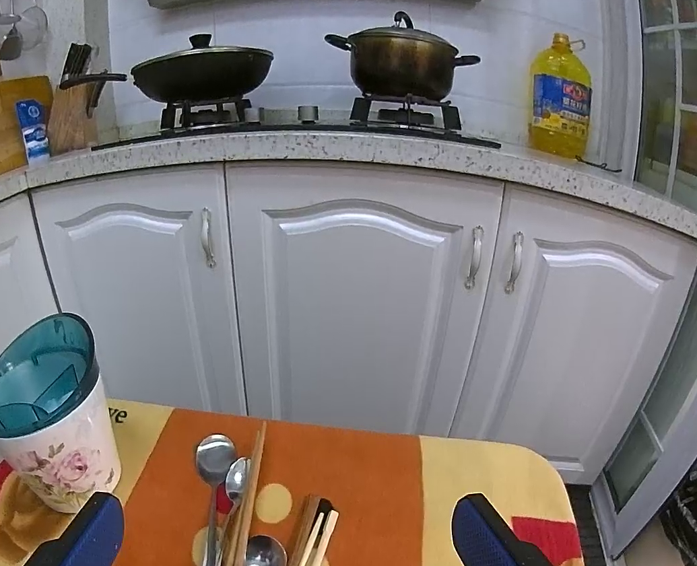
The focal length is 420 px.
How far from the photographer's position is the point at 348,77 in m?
1.09

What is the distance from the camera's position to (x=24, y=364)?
289 mm

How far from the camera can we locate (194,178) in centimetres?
65.5

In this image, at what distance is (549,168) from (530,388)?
16.91 inches

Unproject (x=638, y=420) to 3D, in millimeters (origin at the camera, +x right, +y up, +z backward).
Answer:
(712, -268, -781)

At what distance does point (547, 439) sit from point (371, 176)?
67.1cm

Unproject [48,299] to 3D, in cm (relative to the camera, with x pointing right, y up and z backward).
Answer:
(-66.6, -0.2, -76.2)

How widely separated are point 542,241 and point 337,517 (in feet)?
1.81

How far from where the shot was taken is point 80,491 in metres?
0.26

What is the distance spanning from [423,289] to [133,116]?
107.5 centimetres

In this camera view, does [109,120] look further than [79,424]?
Yes

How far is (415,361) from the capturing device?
30.15 inches

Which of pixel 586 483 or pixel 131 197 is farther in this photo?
pixel 586 483

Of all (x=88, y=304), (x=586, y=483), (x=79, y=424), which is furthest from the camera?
(x=586, y=483)

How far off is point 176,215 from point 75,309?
0.37 m

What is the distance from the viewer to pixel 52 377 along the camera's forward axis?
0.30 meters

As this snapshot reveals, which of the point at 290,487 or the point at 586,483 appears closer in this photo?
the point at 290,487

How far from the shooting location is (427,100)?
2.640 ft

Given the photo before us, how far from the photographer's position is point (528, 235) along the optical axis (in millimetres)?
643

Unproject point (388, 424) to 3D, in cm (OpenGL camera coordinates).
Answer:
(8.9, -29.4, -84.0)

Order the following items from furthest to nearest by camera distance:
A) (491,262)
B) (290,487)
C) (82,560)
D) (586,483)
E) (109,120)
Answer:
(109,120), (586,483), (491,262), (290,487), (82,560)

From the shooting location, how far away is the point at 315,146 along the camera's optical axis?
601 mm

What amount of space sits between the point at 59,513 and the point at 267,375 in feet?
1.85
